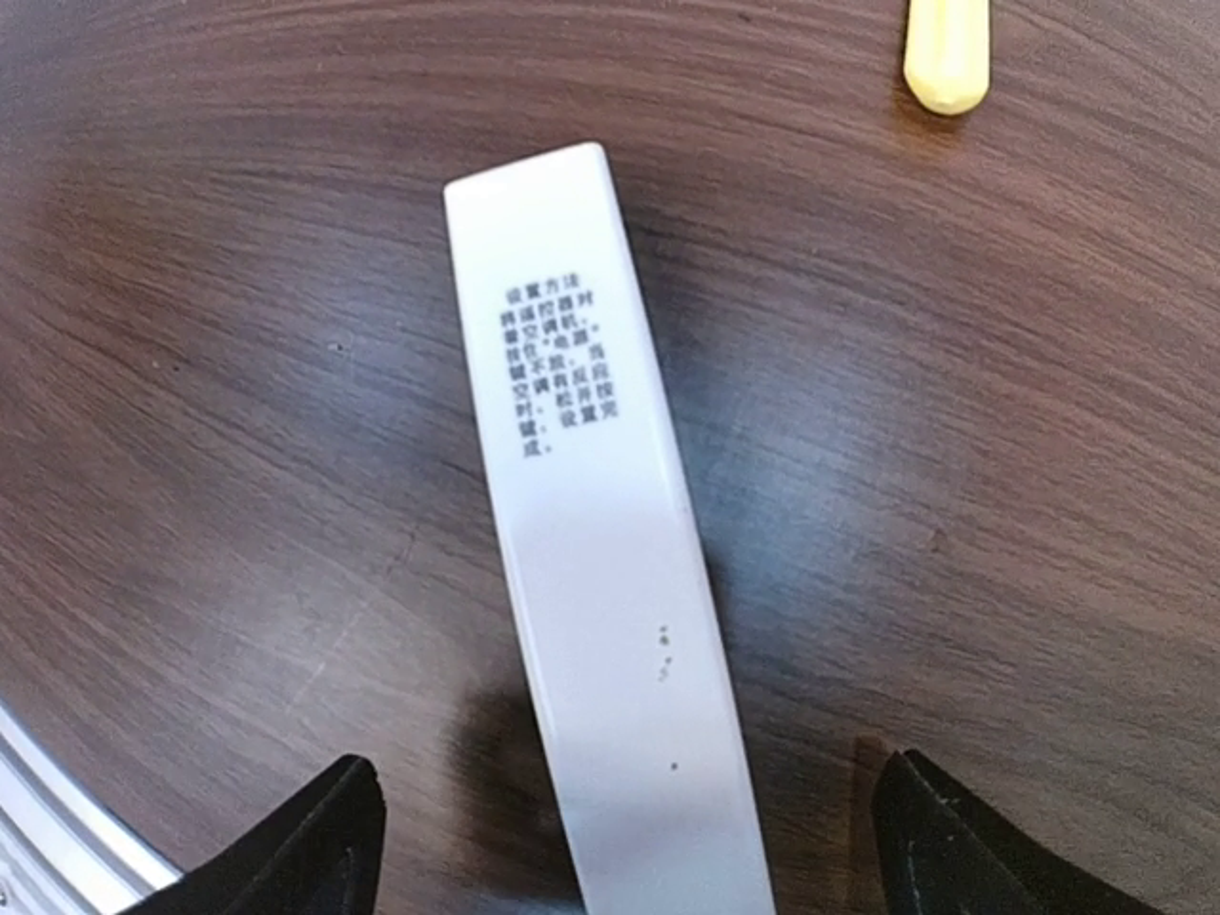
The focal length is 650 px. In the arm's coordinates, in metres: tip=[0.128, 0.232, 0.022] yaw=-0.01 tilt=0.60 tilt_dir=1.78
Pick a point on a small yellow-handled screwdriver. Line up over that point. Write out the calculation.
Small yellow-handled screwdriver: pixel (946, 67)
Going straight down, the gripper lands at: (630, 799)
Gap right in the picture: about 0.070 m
Gap up in the picture: about 0.136 m
Picture right, in the arm's axes = (cos(yaw), sin(yaw)) = (cos(-0.01), sin(-0.01)) = (1.000, -0.010)
Picture up, in the arm's axes = (-sin(yaw), cos(yaw)) = (0.010, 1.000)
Move = gap right * picture right + gap up * picture up = 0.070 * (1.000, -0.010) + 0.136 * (0.010, 1.000) = (0.071, 0.135) m
New position = tip + move = (0.128, 0.232) + (0.071, 0.135) = (0.199, 0.367) m
Length of the move = sqrt(0.071^2 + 0.135^2) = 0.153 m
Already lined up (within 0.02 m)? 0.153 >= 0.02, so no
